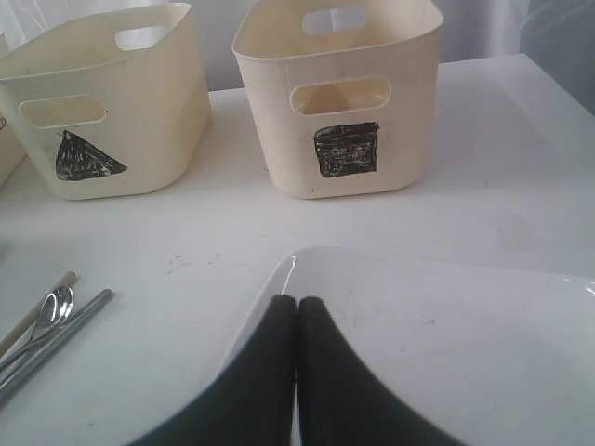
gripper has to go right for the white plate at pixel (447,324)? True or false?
true

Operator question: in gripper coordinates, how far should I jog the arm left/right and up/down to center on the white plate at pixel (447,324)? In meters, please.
0.108 meters to the right, then 0.119 meters down

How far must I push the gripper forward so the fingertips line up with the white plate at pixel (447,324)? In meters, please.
0.170 meters

